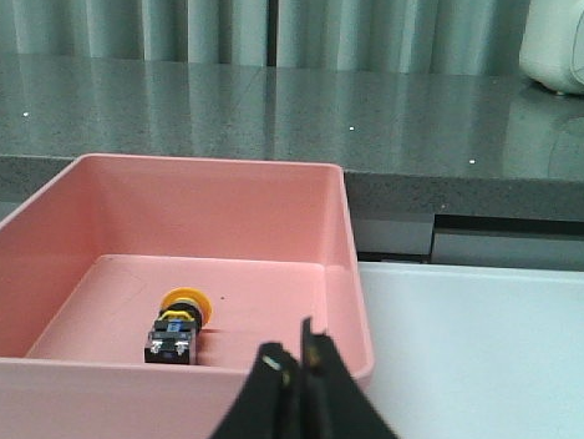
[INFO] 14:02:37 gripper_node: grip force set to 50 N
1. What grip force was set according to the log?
50 N
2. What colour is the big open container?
Pink
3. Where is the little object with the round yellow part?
It is inside the open bin, resting on its bottom.
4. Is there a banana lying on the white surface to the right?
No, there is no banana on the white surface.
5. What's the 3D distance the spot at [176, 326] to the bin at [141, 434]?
Just about 128 mm.
